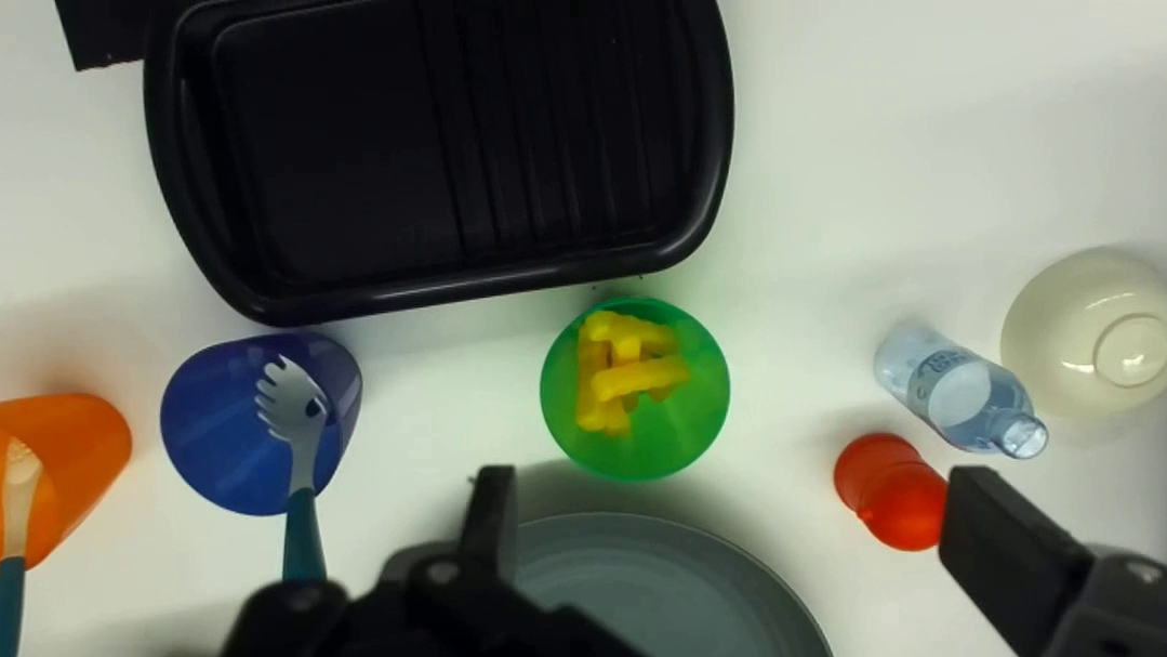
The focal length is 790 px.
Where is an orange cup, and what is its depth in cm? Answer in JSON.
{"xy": [67, 467], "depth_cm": 36.0}
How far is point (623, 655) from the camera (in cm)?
9.1
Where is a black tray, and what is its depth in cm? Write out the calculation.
Location: (440, 153)
Edge pixels: (154, 162), (727, 162)
Span in the image = 727 − 154 = 573 px
Actual span ≈ 25.4 cm
Distance = focal length × actual span ÷ span in the image = 790 × 25.4 ÷ 573 = 35.0 cm
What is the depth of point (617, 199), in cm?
37.7
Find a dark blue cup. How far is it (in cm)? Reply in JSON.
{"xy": [219, 438], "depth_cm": 37.0}
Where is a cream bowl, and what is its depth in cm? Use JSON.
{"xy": [1095, 329], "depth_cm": 35.8}
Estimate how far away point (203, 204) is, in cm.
36.1
